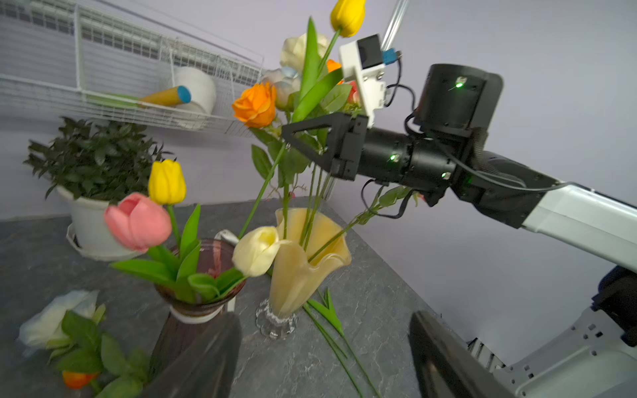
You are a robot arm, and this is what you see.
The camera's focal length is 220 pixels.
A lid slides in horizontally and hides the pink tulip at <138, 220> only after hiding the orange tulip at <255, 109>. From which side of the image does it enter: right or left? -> right
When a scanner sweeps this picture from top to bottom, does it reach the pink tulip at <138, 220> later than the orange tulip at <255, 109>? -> yes
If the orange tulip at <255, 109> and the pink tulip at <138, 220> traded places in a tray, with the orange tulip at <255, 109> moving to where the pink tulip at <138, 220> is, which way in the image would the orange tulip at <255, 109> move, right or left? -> left
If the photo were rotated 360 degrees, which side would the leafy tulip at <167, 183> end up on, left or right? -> left
